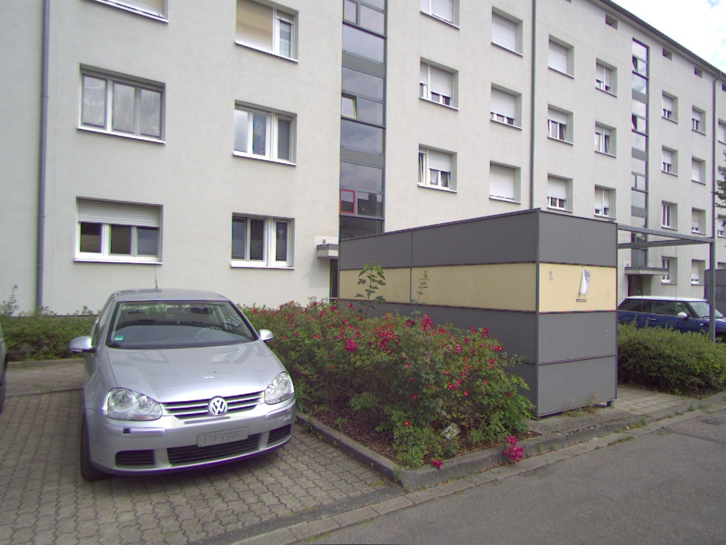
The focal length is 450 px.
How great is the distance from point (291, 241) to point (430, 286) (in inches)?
266

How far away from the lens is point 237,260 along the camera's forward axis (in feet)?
38.8

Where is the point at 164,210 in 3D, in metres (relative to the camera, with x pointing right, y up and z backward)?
(-4.72, 1.42, -10.59)

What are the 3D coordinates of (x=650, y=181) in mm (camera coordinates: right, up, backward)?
(14848, 4509, -23234)

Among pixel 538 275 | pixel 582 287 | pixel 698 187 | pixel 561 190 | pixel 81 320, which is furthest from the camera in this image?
pixel 698 187

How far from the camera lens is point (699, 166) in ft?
86.6

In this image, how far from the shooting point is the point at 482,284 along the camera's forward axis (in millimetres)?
5575

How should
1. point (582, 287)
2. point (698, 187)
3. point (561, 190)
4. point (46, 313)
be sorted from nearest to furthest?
1. point (582, 287)
2. point (46, 313)
3. point (561, 190)
4. point (698, 187)

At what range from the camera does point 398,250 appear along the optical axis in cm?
707

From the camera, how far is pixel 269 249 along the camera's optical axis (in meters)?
12.3

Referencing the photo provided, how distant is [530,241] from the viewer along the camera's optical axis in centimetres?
501

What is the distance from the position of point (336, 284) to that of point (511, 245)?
4.12 m

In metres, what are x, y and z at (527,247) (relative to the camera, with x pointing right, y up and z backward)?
(1.85, 0.27, -5.07)

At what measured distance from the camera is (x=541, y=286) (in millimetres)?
5027

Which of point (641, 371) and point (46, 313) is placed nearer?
point (641, 371)

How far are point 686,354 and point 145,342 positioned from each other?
24.5 feet

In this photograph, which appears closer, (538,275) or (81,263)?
(538,275)

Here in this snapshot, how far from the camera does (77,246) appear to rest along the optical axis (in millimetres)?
9970

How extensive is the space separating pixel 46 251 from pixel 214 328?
6.73m

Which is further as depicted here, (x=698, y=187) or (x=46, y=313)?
(x=698, y=187)

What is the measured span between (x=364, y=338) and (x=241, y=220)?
7.94 metres

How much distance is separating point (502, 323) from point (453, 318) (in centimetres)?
80

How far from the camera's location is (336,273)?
28.4ft
